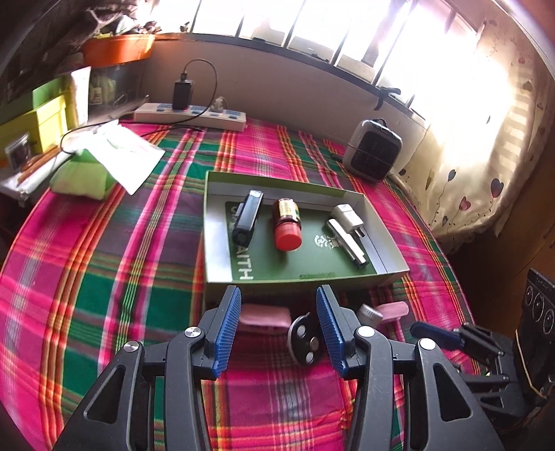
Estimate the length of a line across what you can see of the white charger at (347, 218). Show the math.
Physical span ≈ 4.5 cm
Opposite edges: (336, 206), (358, 229)
Span in the image = √((358 − 336)² + (229 − 206)²) = 32 px
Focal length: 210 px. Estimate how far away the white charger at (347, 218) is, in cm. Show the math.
Distance = focal length × physical span / span in the image = 210 × 4.5 / 32 = 29.5 cm
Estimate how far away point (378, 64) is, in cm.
43.1
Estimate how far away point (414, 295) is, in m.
0.260
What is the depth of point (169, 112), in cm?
35.5
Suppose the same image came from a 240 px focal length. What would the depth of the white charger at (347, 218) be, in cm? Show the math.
Distance = focal length × physical span / span in the image = 240 × 4.5 / 32 = 33.8 cm
